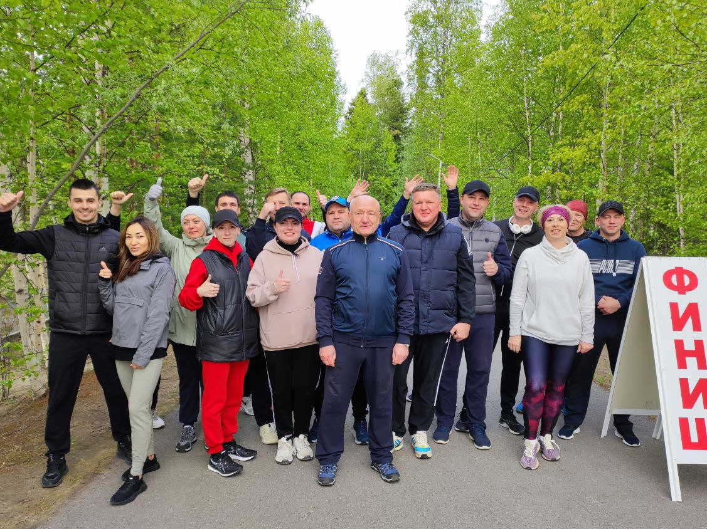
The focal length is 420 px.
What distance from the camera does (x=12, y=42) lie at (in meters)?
3.74

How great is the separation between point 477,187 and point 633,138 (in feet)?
32.4

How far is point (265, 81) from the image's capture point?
470 inches

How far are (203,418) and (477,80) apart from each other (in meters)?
17.4

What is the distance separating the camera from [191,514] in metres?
3.00

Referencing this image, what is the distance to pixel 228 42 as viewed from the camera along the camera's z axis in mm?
6796

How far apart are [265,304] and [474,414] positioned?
8.01 ft

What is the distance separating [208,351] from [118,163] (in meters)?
5.01

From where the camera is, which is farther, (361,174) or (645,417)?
(361,174)

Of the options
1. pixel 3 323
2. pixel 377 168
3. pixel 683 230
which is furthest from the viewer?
pixel 377 168

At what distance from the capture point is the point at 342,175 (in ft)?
98.3

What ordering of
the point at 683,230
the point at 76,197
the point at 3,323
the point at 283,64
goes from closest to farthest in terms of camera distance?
the point at 76,197, the point at 3,323, the point at 683,230, the point at 283,64

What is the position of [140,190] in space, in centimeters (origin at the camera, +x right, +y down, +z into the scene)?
(-544, -189, 1081)

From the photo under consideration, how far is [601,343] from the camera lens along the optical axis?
14.8ft

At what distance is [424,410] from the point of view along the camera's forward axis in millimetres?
4060

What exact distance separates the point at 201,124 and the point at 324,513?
22.2 ft

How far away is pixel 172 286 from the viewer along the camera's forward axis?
3599 millimetres

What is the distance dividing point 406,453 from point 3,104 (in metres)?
4.80

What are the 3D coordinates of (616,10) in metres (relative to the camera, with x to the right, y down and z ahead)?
(6.28, -6.05, 10.14)

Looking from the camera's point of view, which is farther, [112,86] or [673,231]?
[673,231]

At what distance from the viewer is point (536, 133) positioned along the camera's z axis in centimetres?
1504

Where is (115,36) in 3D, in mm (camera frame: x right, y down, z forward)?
(-2757, -2641, 4949)

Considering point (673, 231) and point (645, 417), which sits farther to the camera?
point (673, 231)
